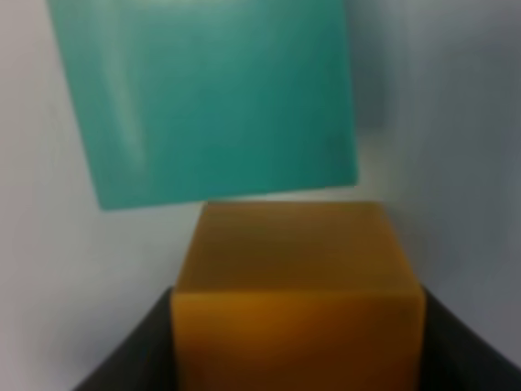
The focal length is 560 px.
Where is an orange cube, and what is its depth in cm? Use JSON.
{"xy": [298, 290], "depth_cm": 9.9}
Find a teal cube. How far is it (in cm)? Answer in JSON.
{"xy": [211, 80], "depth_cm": 8.8}
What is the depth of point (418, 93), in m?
0.136
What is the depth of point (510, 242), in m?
0.143
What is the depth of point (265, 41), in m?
0.087
